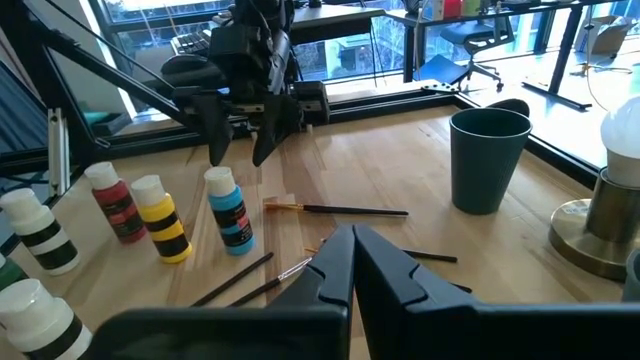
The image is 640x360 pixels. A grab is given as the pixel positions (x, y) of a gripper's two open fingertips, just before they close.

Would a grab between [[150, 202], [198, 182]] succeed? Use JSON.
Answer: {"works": false, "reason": "finger_hits_object"}

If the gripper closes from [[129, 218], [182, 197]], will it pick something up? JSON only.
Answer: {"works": true}

